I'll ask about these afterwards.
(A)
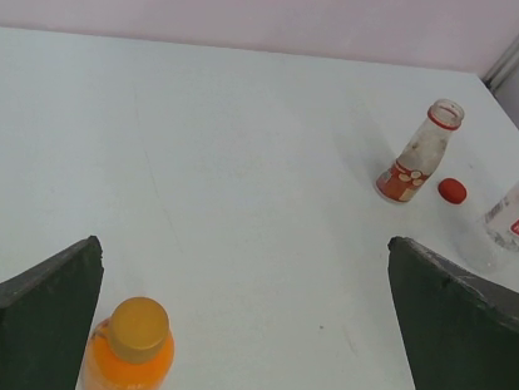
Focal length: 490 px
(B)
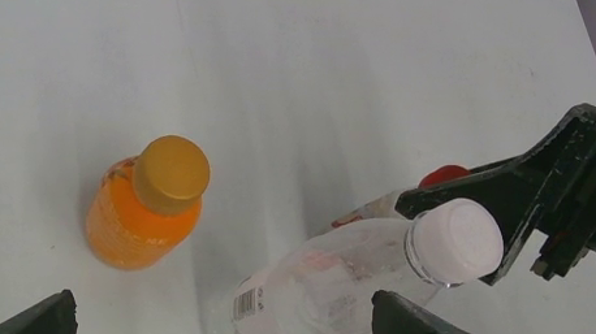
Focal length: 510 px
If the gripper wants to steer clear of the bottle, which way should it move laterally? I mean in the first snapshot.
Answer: right
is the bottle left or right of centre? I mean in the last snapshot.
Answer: left
